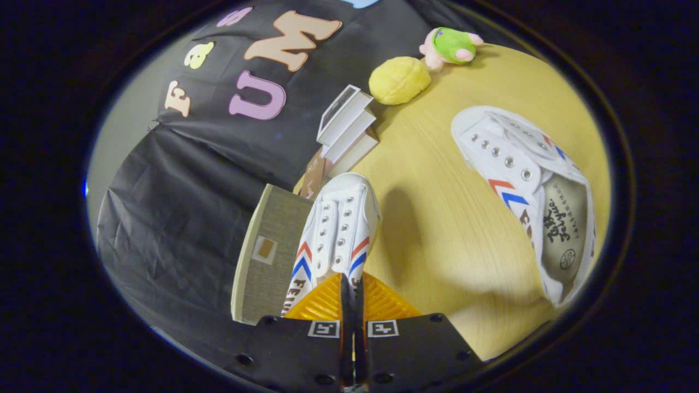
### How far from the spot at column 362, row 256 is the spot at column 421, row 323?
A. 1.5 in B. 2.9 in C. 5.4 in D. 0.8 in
B

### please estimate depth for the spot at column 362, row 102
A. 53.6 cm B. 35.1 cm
B

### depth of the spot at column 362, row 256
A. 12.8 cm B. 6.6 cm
A

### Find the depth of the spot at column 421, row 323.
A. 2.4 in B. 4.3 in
A

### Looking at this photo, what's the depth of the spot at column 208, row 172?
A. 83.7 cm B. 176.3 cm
A

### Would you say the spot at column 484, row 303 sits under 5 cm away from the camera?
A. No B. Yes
A

